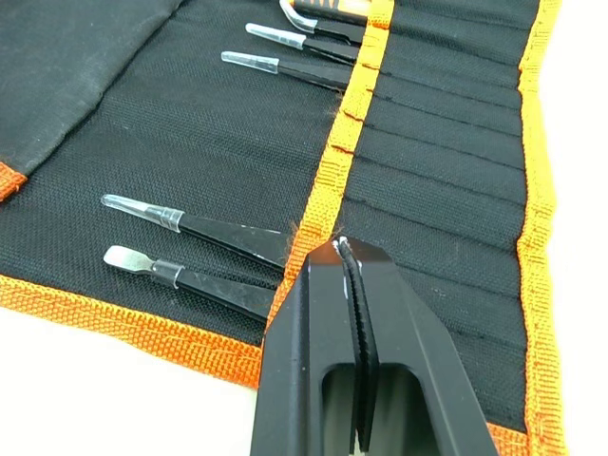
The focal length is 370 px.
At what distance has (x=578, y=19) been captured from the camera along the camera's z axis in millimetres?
178

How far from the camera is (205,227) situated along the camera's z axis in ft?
0.372

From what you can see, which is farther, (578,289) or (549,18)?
(549,18)

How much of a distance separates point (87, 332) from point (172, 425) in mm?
34

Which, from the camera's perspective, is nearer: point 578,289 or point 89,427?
point 89,427

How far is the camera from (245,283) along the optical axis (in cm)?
10.7

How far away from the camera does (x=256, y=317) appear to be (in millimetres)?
102

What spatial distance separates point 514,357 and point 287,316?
0.229 ft

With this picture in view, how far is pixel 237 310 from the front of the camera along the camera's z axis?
10.3 centimetres

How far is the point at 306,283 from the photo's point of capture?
7.3 cm

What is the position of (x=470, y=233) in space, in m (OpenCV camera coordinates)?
(0.053, 0.002, 0.118)

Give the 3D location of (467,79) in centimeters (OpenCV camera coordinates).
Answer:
(7.1, -6.4, 16.2)

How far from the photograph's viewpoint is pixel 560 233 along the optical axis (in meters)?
0.121

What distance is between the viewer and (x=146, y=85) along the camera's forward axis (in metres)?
0.148

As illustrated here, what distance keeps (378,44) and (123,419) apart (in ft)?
0.552

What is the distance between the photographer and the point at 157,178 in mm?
124

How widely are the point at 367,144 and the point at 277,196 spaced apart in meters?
0.039

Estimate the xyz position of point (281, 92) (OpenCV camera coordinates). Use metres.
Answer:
(-0.009, -0.054, 0.151)

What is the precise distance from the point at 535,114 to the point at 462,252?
0.079 meters

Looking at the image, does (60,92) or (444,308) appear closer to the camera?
(444,308)

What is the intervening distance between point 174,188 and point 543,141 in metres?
0.138

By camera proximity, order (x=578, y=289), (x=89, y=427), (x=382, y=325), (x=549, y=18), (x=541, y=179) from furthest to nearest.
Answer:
(x=549, y=18) > (x=541, y=179) > (x=578, y=289) > (x=89, y=427) > (x=382, y=325)

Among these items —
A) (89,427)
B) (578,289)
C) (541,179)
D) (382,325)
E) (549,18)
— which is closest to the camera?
(382,325)
